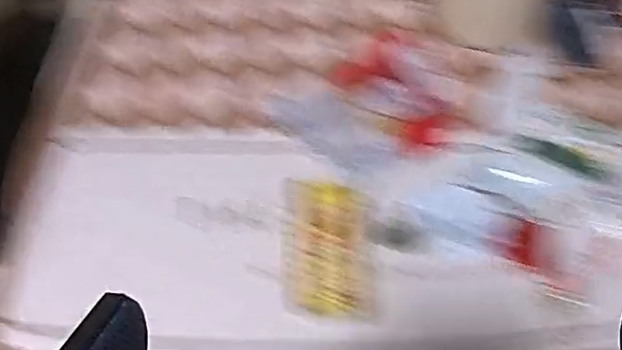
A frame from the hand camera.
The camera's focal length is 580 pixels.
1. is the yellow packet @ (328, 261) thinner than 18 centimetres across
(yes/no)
yes
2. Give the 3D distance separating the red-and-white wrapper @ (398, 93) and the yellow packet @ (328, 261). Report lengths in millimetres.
Looks like 226 millimetres.
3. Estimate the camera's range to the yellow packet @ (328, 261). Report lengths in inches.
20.0 inches from the camera.
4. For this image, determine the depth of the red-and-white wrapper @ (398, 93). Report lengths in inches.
Roughly 25.9 inches from the viewpoint.
